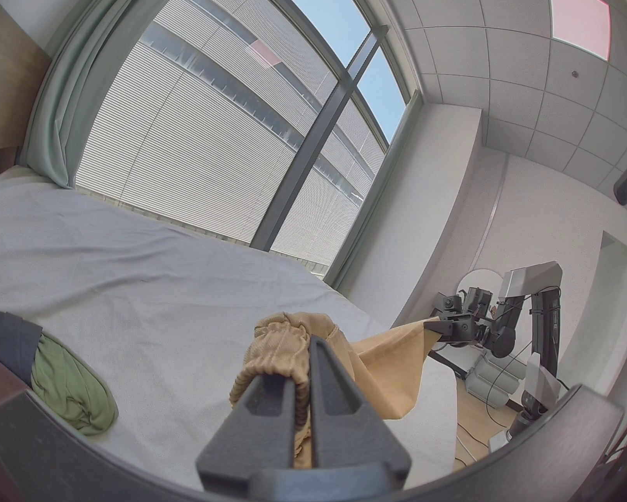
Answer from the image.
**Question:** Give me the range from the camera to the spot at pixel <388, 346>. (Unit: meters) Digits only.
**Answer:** 0.264

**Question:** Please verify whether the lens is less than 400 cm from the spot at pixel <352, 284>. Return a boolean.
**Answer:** true

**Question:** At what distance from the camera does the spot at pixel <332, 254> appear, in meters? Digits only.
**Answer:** 2.242

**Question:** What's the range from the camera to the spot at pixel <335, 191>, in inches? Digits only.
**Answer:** 74.0

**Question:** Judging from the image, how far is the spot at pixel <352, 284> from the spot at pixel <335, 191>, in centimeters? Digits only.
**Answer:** 104.3

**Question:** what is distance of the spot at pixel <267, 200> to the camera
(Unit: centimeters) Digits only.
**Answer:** 151.3

